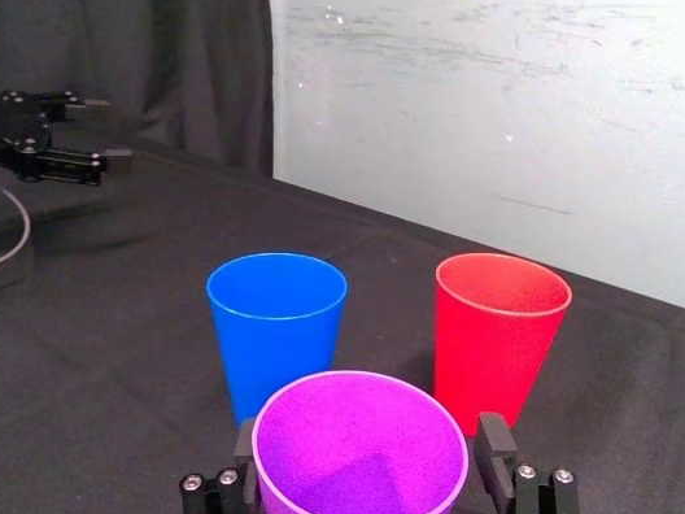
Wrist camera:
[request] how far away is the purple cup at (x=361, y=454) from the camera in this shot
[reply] Close to 18.4 centimetres.
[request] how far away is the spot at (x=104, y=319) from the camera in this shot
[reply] Close to 34.1 centimetres.
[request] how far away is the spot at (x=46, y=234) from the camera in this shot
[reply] Close to 45.9 centimetres.
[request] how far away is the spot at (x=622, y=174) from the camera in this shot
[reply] Close to 65.8 centimetres.
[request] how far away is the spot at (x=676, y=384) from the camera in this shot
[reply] Close to 31.3 centimetres.
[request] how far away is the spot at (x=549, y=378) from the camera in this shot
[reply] Close to 31.2 centimetres.
